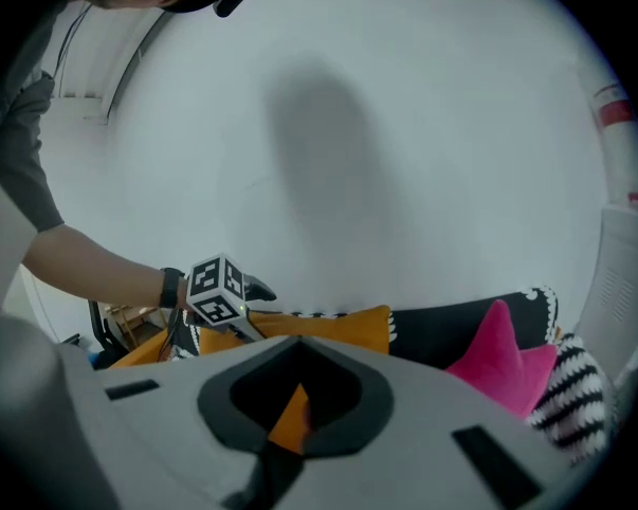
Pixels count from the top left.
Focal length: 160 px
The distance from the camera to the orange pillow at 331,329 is 28cm.
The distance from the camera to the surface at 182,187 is 45cm.
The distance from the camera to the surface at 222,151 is 37cm.
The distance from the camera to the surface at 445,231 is 28cm.
